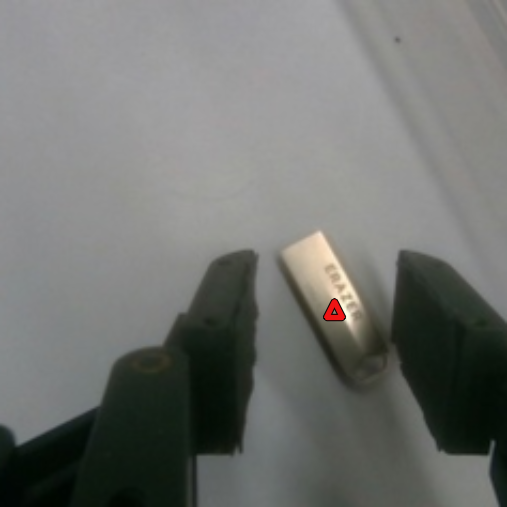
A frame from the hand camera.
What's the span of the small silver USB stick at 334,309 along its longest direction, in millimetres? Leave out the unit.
39
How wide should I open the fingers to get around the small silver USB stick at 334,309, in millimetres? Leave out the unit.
14
